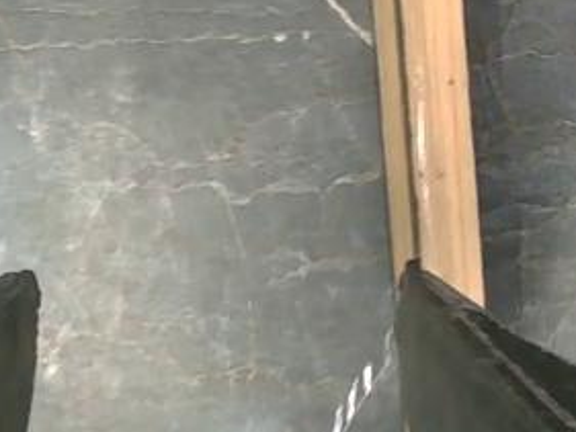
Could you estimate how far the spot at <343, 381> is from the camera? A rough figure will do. Approximately 25 cm
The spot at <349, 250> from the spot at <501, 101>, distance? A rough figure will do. Approximately 6 cm
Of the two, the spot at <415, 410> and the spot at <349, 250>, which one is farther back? The spot at <349, 250>
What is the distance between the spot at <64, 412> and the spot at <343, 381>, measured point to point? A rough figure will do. Approximately 9 cm
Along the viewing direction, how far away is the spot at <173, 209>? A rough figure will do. Approximately 25 cm
